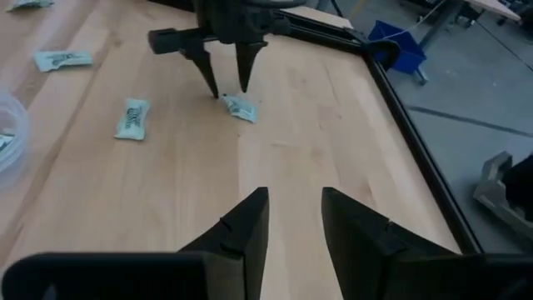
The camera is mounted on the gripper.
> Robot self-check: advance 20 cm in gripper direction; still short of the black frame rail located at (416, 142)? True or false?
True
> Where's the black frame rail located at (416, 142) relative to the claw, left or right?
Right
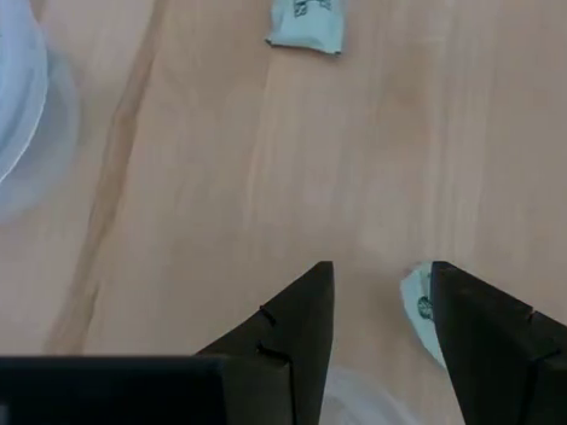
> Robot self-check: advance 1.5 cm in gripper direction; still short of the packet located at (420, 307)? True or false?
True
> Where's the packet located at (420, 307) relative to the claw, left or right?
Right
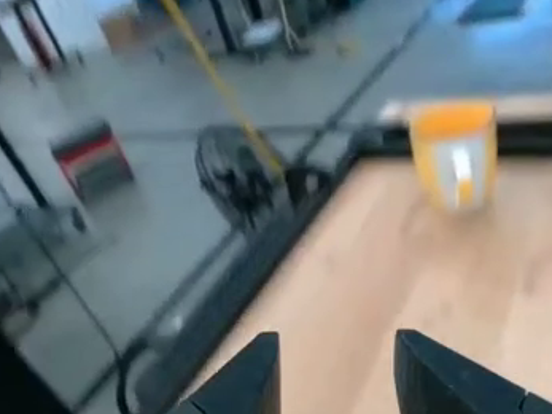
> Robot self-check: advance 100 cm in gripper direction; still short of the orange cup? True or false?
False
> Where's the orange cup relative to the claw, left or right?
Right
